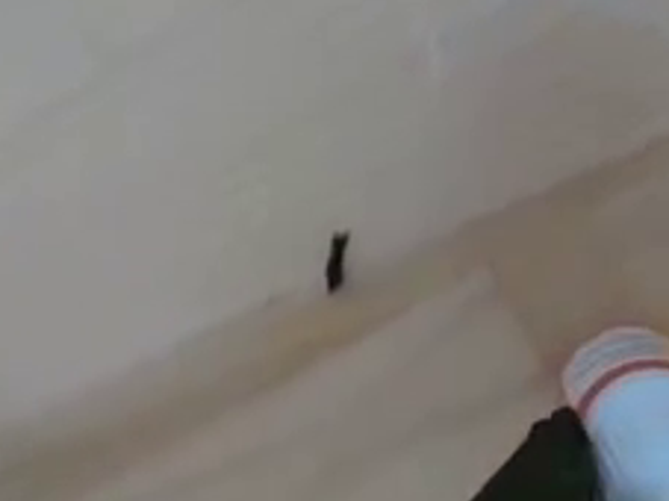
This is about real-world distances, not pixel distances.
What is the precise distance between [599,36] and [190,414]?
0.075m

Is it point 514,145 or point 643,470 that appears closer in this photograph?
point 643,470

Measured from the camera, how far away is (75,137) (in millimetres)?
136

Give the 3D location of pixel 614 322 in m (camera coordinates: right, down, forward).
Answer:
(0.037, 0.010, 0.122)

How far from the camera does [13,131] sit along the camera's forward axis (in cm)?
13.8

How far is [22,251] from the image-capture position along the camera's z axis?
140 millimetres

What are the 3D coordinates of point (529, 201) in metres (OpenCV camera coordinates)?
(0.025, -0.006, 0.123)

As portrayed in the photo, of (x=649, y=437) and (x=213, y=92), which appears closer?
(x=649, y=437)

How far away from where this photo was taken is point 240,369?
135mm

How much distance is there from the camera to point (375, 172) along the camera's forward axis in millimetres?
127

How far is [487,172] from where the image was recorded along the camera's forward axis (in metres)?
0.124

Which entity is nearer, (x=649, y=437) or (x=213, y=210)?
(x=649, y=437)

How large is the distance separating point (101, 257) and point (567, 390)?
2.54 inches

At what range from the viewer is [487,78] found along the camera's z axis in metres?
0.122

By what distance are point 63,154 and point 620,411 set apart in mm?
82

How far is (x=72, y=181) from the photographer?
0.137 meters

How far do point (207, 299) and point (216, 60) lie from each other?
0.031 m

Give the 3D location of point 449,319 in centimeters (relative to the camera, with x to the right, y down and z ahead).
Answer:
(1.6, 0.9, 12.7)

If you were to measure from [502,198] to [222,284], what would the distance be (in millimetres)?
39

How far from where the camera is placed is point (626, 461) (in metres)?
0.087
